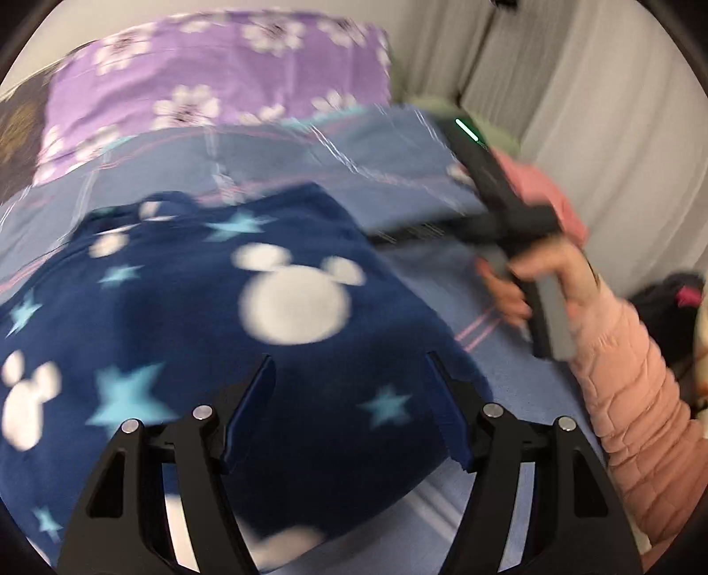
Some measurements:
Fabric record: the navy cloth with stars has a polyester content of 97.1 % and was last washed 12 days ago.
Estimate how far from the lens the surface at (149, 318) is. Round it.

About 14 cm.

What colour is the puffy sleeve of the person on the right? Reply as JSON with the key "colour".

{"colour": "pink"}

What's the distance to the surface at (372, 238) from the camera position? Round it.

About 23 cm.

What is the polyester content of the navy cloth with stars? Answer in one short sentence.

The navy cloth's polyester content is 97.1 %.

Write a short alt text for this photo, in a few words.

Patterned navy fabric lying on a bed

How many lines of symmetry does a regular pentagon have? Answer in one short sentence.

A regular pentagon has five lines of symmetry.

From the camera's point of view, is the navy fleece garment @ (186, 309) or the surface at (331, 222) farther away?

The surface at (331, 222).

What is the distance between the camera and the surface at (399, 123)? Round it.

About 69 cm.

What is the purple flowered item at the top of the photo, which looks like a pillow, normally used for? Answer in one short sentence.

It is normally used to rest your head on while lying down.

